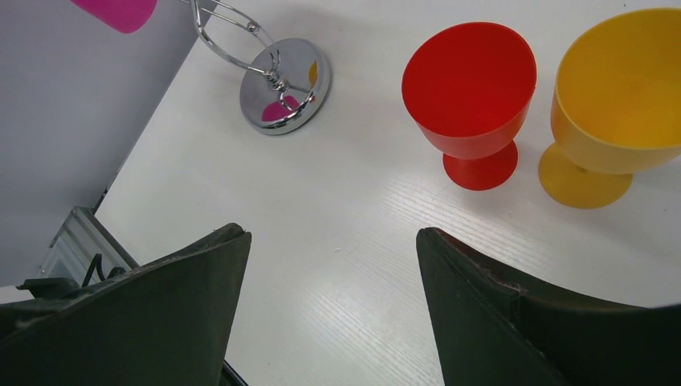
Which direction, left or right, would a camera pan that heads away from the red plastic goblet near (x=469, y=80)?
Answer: left
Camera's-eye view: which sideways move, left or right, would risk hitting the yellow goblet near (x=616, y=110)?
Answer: right
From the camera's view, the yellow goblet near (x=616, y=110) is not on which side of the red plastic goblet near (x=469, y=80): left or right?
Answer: left
